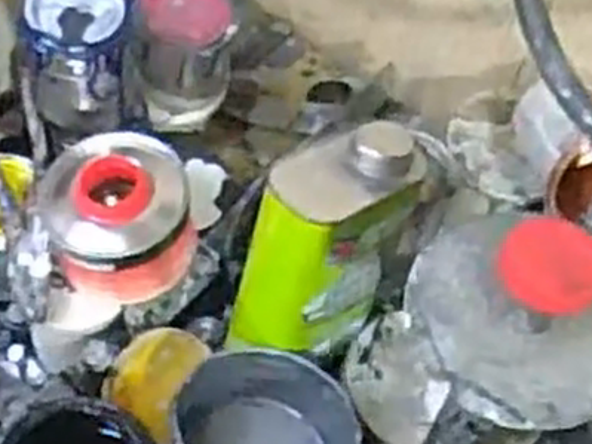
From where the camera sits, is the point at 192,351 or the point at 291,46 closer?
the point at 192,351

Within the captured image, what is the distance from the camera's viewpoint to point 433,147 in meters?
0.808

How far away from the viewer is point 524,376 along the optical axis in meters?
0.518

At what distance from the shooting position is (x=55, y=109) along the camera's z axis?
0.781 meters

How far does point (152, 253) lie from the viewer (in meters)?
0.717

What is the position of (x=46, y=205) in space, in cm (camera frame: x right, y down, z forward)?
(-17.1, -1.2, 73.6)

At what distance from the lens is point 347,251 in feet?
2.318

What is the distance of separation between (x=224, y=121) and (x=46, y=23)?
23.7cm

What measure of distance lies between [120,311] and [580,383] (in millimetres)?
336

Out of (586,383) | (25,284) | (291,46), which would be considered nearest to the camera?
(586,383)

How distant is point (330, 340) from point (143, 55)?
0.822 feet

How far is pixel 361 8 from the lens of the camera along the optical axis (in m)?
0.929

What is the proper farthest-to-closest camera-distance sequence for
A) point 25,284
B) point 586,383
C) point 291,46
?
point 291,46
point 25,284
point 586,383

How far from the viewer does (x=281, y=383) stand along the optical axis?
2.465ft

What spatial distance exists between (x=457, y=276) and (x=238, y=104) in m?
0.415

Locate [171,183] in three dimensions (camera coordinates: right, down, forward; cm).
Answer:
(-8.3, -2.6, 72.3)

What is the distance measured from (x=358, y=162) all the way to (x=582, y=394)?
23.9cm

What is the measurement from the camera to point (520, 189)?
2.638 feet

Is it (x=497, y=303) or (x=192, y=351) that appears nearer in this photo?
(x=497, y=303)

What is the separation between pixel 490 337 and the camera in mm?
530

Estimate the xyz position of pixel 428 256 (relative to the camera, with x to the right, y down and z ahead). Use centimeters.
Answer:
(6.5, 1.7, 55.1)

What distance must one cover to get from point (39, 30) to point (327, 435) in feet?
1.096
